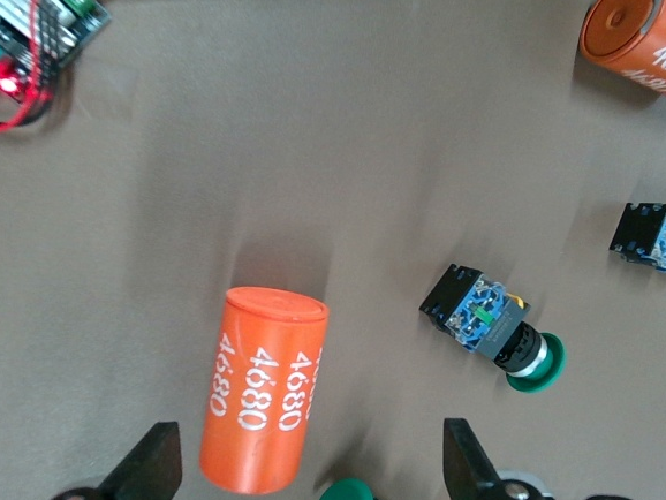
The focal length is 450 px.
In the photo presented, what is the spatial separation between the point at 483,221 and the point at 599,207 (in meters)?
0.085

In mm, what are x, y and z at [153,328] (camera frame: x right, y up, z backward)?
(-83, -36, -206)

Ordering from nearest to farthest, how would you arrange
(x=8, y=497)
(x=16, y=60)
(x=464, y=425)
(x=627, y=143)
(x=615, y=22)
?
1. (x=464, y=425)
2. (x=16, y=60)
3. (x=8, y=497)
4. (x=615, y=22)
5. (x=627, y=143)

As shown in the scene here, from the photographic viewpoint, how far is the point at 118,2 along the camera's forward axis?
18.3 cm

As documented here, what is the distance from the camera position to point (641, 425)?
1.029 ft

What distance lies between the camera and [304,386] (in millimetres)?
191

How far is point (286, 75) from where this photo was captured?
0.207 metres

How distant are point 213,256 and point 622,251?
246 mm

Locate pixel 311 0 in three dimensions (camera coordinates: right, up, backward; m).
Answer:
(-0.010, 0.113, -0.205)

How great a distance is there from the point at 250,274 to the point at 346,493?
12.5 centimetres

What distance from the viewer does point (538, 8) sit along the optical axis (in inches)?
9.47

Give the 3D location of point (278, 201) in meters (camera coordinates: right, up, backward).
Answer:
(-0.026, 0.023, -0.214)

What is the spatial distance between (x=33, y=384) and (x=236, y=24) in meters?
0.180

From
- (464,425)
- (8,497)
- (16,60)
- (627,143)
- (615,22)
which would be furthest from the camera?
(627,143)

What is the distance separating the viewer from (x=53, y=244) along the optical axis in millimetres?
189

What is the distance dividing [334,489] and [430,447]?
64 millimetres

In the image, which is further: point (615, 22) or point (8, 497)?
point (615, 22)

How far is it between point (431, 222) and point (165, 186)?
0.440 feet

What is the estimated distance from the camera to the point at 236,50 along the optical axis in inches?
7.83

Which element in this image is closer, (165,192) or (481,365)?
(165,192)

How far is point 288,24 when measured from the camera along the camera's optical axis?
20.4 cm

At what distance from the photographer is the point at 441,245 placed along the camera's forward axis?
9.62 inches

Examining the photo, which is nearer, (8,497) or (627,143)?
(8,497)
